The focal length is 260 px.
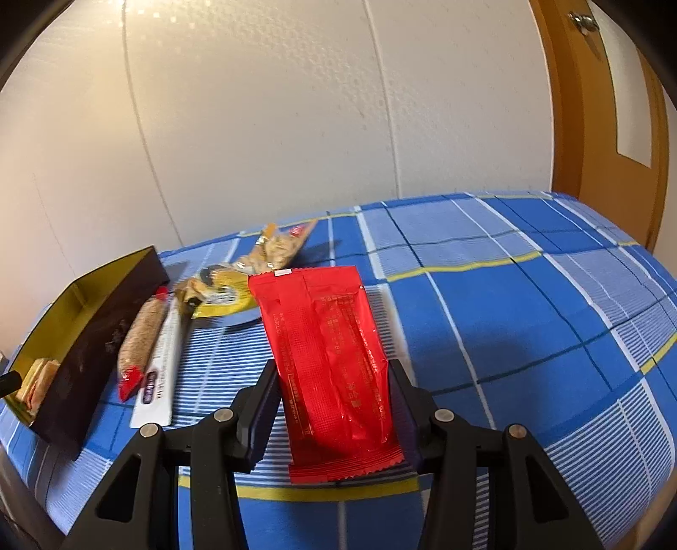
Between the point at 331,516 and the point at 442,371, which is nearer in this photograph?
the point at 331,516

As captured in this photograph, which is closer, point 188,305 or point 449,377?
point 449,377

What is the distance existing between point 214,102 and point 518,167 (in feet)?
1.75

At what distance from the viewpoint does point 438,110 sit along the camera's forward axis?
30.5 centimetres

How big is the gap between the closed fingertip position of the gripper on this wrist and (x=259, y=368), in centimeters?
6.1

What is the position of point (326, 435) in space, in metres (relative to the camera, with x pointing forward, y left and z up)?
(0.098, 0.003, -0.059)

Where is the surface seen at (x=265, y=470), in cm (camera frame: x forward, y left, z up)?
(10.6, 3.4, -8.9)

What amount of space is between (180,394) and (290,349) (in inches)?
4.19

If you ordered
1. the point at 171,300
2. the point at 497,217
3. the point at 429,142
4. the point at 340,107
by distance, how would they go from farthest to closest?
the point at 429,142 > the point at 340,107 > the point at 497,217 > the point at 171,300

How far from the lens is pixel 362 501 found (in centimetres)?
8.8

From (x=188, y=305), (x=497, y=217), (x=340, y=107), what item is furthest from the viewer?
(x=340, y=107)

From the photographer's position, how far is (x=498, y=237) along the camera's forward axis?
23.2 centimetres

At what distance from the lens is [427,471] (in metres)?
0.06

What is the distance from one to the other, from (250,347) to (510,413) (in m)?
0.17

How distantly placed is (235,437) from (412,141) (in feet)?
1.37

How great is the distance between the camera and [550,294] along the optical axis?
15.6 centimetres

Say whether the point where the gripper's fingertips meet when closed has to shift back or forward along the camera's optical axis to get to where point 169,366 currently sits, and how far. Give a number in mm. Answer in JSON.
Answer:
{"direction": "forward", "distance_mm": 35}

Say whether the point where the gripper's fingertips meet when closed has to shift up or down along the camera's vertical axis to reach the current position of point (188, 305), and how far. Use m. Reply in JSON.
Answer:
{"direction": "up", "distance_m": 0.026}

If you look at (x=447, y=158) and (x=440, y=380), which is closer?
(x=440, y=380)

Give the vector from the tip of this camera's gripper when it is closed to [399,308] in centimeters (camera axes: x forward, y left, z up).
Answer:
(5.3, -4.7, 2.6)

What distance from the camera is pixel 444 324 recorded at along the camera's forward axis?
162mm

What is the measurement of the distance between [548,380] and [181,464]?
18.2 centimetres

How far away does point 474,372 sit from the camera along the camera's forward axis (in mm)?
129

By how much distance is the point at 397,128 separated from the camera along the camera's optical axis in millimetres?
327

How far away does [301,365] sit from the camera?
4.42 inches

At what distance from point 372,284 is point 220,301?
0.12 metres

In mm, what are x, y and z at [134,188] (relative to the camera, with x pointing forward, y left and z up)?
(337, 357, 190)
